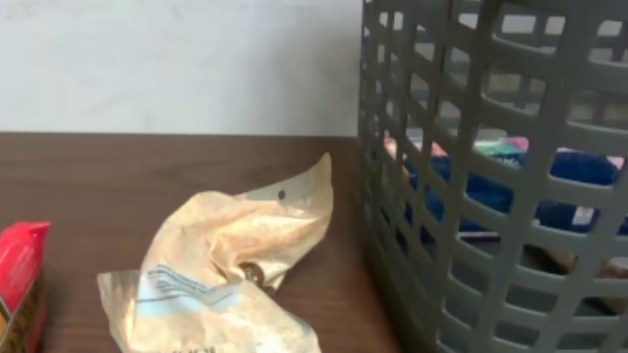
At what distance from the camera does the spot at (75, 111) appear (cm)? About 58.7 centimeters.
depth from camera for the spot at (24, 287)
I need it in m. That's 0.270 meters.
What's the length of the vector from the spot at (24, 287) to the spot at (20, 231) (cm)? I get 3.4 centimeters.
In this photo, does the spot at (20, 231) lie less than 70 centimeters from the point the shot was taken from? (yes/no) yes
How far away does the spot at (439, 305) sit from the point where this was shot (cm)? It's about 28.1 centimeters away.
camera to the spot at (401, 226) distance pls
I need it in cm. 32.7 centimeters, roughly.
